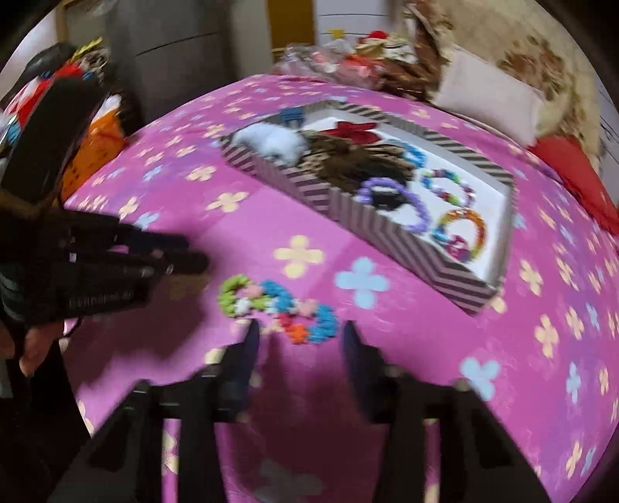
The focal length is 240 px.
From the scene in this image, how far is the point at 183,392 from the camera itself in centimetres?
6.7

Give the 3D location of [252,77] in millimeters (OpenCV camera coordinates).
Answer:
(-169, -686, 655)

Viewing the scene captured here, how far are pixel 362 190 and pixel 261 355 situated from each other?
0.165 metres

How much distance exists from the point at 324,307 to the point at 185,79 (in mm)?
1449

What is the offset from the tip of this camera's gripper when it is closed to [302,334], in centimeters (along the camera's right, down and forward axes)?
(0.1, 0.7, 1.4)

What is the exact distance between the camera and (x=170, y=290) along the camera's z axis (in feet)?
0.573

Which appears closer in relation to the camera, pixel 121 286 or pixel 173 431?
pixel 121 286

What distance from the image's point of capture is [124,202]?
270 millimetres

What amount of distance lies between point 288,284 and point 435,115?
0.550 metres

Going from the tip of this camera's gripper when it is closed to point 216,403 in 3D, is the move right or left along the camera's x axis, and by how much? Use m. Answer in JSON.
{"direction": "left", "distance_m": 0.030}

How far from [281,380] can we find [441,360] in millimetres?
105

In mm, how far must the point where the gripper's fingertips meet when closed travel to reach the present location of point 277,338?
26

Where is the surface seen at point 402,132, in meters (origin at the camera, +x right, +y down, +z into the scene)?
(0.159, -0.203, 0.295)

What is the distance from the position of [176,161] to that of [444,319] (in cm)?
40.6

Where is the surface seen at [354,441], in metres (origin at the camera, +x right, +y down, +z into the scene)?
(0.032, 0.100, 0.104)

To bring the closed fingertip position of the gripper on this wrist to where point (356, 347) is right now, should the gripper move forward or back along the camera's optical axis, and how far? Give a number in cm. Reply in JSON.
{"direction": "back", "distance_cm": 3.3}

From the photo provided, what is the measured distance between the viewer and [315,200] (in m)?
0.202

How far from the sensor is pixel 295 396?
0.408 feet

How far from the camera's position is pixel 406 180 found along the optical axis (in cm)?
22.3

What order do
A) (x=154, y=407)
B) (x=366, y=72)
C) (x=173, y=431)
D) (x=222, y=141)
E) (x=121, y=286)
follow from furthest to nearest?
(x=366, y=72), (x=222, y=141), (x=173, y=431), (x=121, y=286), (x=154, y=407)

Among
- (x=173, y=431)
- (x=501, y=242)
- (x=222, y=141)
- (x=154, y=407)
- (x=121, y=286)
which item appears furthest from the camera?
(x=222, y=141)

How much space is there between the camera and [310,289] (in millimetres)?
168

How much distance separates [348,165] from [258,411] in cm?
22.3

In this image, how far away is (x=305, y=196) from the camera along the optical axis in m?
0.210

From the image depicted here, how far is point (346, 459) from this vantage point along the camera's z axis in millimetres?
98

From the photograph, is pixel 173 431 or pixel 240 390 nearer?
pixel 240 390

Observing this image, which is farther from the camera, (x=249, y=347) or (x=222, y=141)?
(x=222, y=141)
